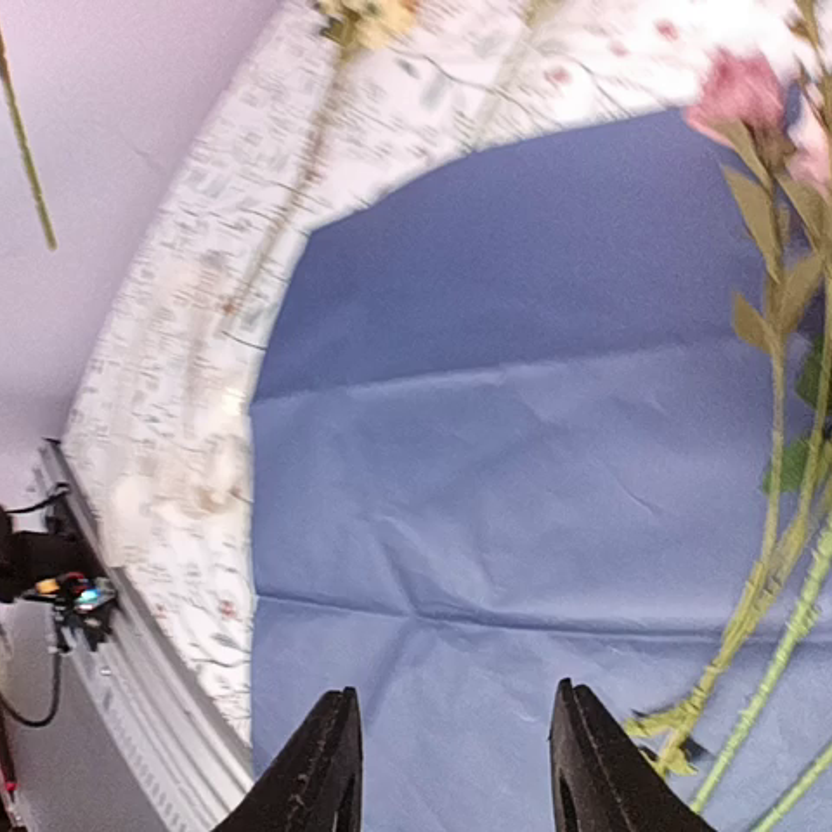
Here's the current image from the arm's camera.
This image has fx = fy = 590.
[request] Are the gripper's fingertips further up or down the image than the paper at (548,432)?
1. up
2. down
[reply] 2.
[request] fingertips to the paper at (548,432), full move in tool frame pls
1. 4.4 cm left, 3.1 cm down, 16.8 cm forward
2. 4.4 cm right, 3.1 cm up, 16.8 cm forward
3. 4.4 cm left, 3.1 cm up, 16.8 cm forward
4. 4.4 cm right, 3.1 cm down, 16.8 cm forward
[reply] 4.
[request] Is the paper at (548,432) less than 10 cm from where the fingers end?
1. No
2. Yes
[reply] 1.
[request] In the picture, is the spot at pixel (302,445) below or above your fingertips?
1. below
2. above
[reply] 2.
